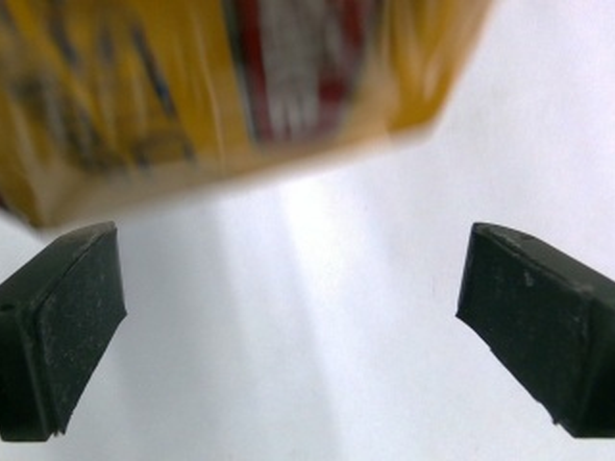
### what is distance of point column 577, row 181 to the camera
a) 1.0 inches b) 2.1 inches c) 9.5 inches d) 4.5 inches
c) 9.5 inches

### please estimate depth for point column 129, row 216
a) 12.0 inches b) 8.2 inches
b) 8.2 inches

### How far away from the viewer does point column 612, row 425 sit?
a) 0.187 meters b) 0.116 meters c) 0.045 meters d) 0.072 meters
d) 0.072 meters

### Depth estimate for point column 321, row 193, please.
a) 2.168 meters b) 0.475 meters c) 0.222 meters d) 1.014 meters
c) 0.222 meters

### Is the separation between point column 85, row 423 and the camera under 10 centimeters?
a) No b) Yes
a) No

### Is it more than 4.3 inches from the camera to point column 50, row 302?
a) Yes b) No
b) No

